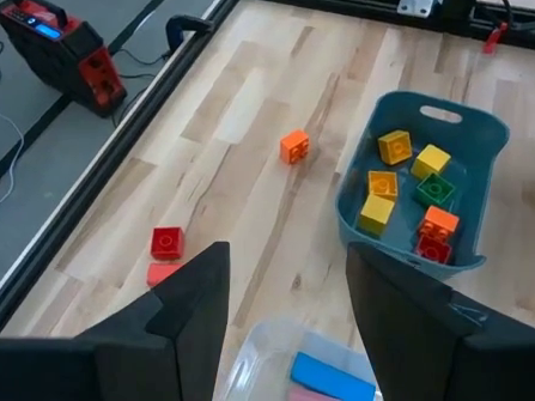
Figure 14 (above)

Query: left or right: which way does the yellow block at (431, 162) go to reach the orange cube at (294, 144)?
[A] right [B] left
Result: [B]
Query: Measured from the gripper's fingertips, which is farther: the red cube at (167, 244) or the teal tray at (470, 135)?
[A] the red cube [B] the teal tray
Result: [B]
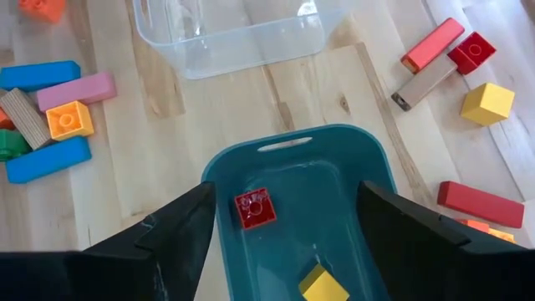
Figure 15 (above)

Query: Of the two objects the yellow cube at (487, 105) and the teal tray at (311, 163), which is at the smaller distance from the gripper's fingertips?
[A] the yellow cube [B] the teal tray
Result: [B]
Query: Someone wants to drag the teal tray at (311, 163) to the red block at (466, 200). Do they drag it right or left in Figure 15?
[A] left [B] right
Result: [B]
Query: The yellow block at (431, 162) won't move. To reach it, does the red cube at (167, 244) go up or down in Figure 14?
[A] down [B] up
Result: [B]
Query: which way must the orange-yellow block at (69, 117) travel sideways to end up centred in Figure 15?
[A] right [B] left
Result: [A]
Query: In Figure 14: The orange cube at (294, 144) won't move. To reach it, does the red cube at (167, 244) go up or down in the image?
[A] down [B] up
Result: [B]
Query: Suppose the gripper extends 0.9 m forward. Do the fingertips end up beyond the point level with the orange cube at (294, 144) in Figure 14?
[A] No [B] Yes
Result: [B]
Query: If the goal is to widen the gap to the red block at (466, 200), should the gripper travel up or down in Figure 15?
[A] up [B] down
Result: [A]
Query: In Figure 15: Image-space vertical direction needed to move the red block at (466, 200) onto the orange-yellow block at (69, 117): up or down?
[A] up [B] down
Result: [A]
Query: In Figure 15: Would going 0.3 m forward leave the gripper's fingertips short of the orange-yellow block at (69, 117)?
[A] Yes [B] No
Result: [B]
